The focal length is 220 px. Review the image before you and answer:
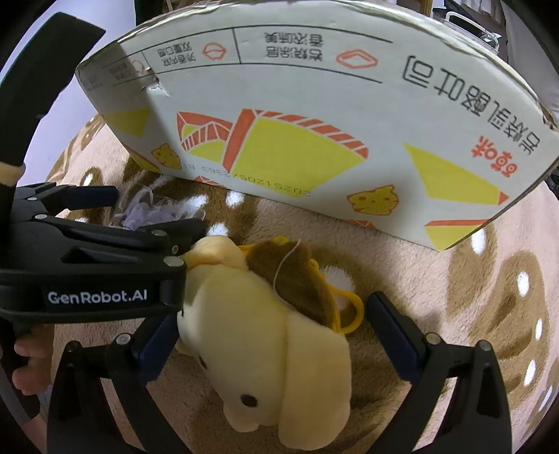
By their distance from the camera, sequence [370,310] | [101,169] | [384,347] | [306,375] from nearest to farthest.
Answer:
[306,375] < [384,347] < [370,310] < [101,169]

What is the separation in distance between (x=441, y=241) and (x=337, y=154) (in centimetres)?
8.5

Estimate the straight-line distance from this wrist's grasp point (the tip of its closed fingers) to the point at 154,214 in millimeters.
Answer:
103

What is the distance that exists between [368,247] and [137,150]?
0.557 ft

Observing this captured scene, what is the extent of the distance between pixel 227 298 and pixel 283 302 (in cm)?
2.1

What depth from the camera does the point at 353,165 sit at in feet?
0.260

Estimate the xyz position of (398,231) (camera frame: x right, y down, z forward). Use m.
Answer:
(0.068, 0.000, 0.110)

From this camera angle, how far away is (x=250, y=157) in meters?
0.097

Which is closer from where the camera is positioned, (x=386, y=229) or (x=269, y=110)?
(x=269, y=110)

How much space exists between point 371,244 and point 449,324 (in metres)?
0.078

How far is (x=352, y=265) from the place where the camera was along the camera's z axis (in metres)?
0.118

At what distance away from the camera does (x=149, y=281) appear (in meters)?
0.061

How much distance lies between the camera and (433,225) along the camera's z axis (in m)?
0.092

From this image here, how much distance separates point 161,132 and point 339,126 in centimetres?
9.3

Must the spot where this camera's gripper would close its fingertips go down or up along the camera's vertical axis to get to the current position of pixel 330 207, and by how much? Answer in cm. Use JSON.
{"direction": "up", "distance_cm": 5.0}

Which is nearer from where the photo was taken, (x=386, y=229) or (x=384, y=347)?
(x=384, y=347)

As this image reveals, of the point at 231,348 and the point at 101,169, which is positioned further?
the point at 101,169

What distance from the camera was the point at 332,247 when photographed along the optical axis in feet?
0.403

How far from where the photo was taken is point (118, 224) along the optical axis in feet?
0.466

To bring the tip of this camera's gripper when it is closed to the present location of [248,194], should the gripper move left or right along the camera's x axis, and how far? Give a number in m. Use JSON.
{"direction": "left", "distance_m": 0.021}

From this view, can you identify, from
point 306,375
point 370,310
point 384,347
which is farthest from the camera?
point 370,310

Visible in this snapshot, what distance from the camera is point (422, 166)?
0.208 ft

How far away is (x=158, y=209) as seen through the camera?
14.2cm

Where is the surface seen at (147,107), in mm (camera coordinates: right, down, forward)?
(-64, -61, 78)

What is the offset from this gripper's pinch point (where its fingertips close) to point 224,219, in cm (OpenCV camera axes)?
(-3.6, -4.4, 0.6)

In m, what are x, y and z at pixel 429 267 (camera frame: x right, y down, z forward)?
(0.096, 0.023, 0.112)

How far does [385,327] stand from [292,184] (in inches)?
3.29
